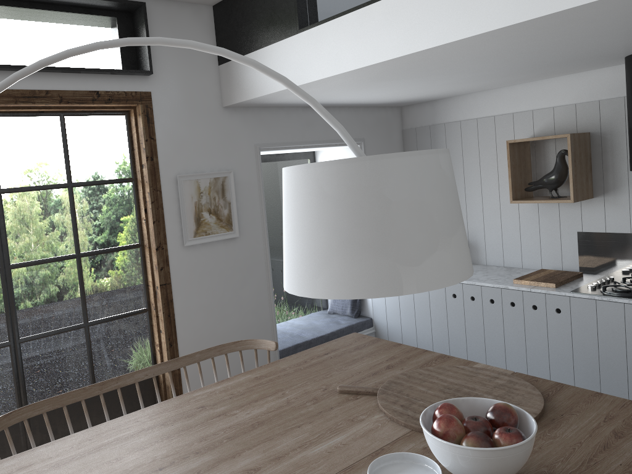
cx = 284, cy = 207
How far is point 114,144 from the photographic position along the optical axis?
3.48m

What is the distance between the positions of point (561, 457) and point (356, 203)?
113 cm

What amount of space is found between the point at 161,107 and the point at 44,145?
74 cm

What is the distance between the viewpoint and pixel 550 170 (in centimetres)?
396

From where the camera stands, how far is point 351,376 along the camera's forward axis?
238cm

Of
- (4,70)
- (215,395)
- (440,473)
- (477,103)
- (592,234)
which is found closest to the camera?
(440,473)

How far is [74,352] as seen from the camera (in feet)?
10.9

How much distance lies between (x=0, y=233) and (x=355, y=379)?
213cm

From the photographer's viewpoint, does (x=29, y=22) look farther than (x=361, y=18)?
Yes

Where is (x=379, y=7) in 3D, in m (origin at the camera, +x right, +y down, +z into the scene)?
(0.45, -0.96, 2.62)

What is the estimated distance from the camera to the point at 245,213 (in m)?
3.93

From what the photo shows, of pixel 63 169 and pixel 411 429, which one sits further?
pixel 63 169

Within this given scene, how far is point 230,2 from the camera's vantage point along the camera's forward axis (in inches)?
141

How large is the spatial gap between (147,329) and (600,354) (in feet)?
9.29

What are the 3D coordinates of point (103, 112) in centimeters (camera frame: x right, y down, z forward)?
(-114, -60, 343)

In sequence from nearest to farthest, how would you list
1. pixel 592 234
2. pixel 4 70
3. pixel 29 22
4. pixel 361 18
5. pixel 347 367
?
pixel 347 367 → pixel 361 18 → pixel 4 70 → pixel 29 22 → pixel 592 234

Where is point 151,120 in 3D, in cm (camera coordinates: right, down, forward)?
(-85, -56, 348)

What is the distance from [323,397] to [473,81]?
2452mm

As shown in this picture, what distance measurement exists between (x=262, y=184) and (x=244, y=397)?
200 centimetres

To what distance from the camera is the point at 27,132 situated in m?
3.16

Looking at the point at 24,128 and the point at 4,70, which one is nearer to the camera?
the point at 4,70

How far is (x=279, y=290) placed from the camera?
486 centimetres

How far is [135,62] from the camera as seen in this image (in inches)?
139
